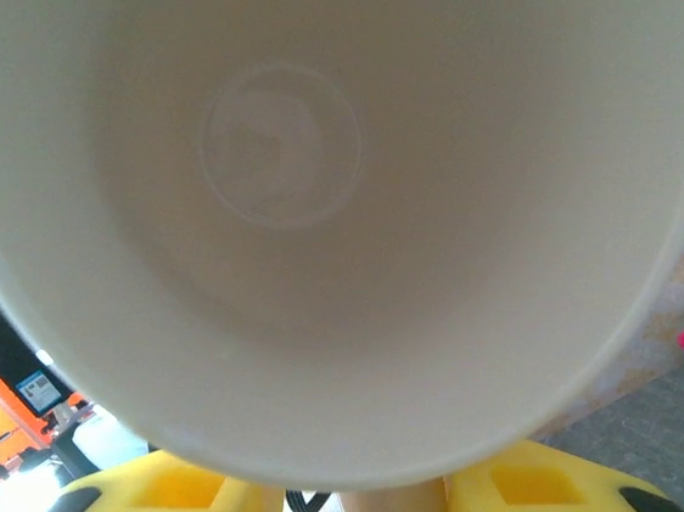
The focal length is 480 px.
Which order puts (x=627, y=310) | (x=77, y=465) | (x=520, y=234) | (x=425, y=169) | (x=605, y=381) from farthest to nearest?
(x=605, y=381)
(x=77, y=465)
(x=425, y=169)
(x=520, y=234)
(x=627, y=310)

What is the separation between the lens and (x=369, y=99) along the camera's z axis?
0.366 ft

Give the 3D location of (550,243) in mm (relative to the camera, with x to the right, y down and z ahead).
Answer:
(31, -2, 71)

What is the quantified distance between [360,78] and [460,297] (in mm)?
58

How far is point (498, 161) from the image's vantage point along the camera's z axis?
3.40 inches

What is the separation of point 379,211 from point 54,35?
0.070 meters

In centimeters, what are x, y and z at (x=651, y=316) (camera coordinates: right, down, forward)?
(45.6, 9.0, 68.1)

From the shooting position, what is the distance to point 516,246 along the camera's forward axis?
0.077 meters

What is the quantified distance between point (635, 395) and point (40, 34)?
2.547 feet

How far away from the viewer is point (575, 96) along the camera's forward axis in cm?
7.0

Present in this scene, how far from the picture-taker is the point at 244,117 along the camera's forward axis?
11.9 centimetres

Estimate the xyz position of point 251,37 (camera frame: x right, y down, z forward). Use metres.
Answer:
(-0.019, -0.047, 0.102)

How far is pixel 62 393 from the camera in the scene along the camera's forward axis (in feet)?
2.861

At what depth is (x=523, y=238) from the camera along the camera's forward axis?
0.076 meters

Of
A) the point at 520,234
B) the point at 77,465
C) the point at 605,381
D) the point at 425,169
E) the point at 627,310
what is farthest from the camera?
the point at 605,381

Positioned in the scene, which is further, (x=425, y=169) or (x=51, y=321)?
(x=425, y=169)

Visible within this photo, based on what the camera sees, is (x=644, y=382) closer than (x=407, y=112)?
No

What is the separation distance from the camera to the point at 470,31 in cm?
8.2

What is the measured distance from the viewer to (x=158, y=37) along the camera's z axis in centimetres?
8.9

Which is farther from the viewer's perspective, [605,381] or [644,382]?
[605,381]

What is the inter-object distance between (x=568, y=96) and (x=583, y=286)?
0.097 feet

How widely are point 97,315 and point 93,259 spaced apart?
10 mm

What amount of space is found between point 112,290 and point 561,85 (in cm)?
7.2
